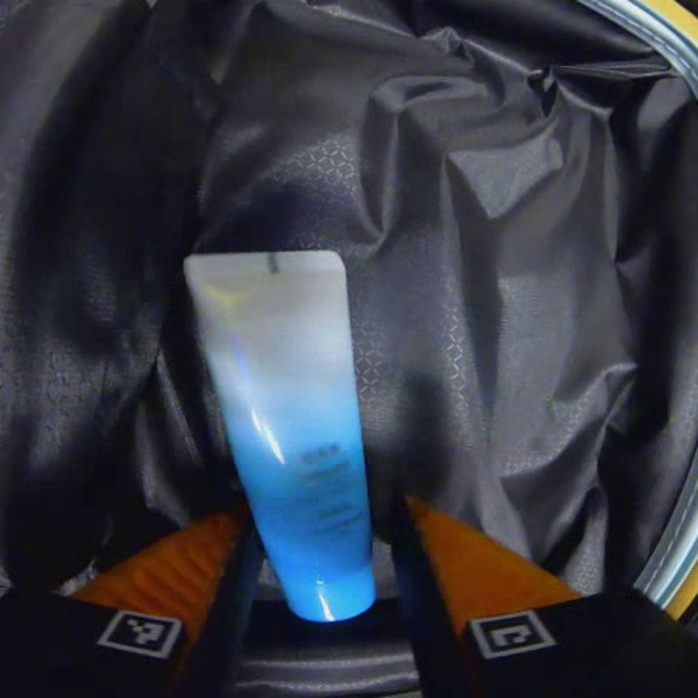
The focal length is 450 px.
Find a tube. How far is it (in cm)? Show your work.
Location: (289, 416)
Opposite edges: (227, 442), (360, 428)
Span in the image = √((360 - 227)² + (442 - 428)²) = 134 px
Physical span ≈ 3.3 cm
Depth = focal length · physical span / span in the image = 450 · 3.3 / 134 = 11.1 cm
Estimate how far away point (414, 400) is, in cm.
15.6
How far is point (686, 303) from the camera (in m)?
0.153
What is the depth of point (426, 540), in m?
0.107
